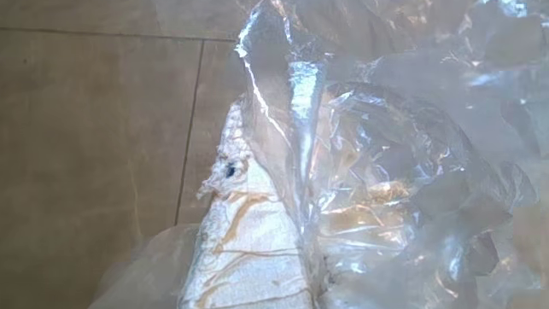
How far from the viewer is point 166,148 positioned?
779 millimetres

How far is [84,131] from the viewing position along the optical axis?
78.9cm

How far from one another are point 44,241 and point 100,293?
4.25 inches

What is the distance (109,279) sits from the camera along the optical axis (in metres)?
0.712

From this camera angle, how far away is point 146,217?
0.741m

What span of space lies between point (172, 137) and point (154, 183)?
0.074m

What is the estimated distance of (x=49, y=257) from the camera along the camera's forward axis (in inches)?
28.38

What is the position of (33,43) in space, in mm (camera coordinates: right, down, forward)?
(-385, -177, 844)

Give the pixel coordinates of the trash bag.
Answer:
(419, 116)

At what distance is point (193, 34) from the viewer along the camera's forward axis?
33.41 inches

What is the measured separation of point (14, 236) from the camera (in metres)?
0.731

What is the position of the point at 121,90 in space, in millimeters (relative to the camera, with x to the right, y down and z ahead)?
(-232, -97, 813)

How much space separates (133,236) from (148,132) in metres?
0.152

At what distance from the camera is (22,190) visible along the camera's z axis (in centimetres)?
75.4

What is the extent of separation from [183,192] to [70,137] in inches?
7.49
